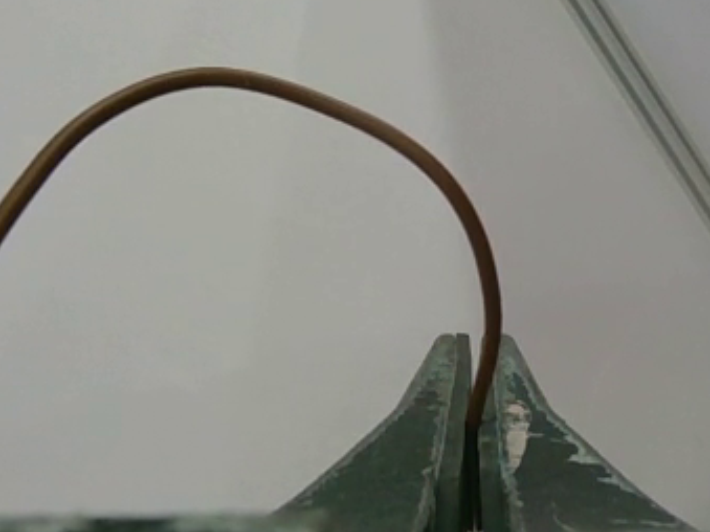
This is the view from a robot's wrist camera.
> Please estimate how far the spot at pixel 223,237 lies from the spot at pixel 679,176. [mm]
563 millimetres
> How far does the camera sit from the spot at pixel 223,237? [mm]
726 millimetres
> Say which is more distant from the camera: the spot at pixel 202,204 or the spot at pixel 679,176.
The spot at pixel 679,176
> Which is nearest the camera out of the spot at pixel 36,457 and the spot at pixel 535,200?
The spot at pixel 36,457
